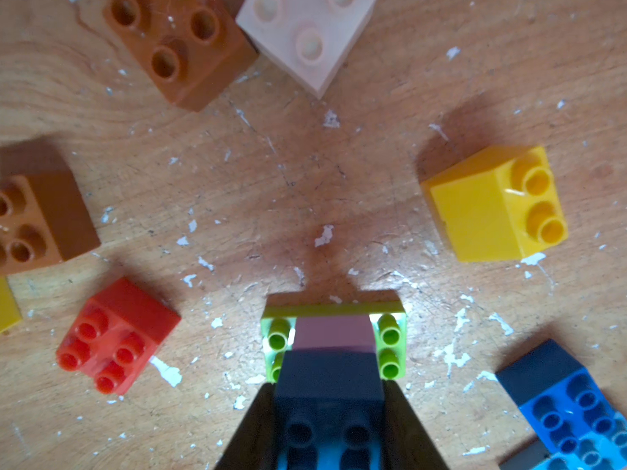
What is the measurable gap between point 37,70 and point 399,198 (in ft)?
0.486

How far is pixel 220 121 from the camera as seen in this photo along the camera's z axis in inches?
4.53

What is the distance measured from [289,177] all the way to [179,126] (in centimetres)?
4.7

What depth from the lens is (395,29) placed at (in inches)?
4.05

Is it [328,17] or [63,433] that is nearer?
[328,17]

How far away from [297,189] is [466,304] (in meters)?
0.092

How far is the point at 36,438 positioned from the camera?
0.162 meters

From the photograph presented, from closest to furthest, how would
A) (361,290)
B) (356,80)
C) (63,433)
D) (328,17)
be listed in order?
(328,17)
(356,80)
(361,290)
(63,433)

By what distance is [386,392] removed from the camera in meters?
0.075

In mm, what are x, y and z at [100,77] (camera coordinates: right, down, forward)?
(-81, -56, 114)

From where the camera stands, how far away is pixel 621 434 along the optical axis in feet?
0.427

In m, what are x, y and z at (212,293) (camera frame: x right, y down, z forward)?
(-0.046, 0.025, 0.134)

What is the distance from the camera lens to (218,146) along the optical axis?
11.7 cm

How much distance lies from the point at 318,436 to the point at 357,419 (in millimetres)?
12

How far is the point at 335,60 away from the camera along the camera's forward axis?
0.090 metres

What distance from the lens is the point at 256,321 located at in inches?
5.39

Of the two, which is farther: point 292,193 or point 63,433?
point 63,433

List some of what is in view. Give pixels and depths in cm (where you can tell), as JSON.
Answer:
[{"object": "lime plate", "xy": [391, 339], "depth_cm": 11.9}, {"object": "lilac brick", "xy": [333, 332]}]
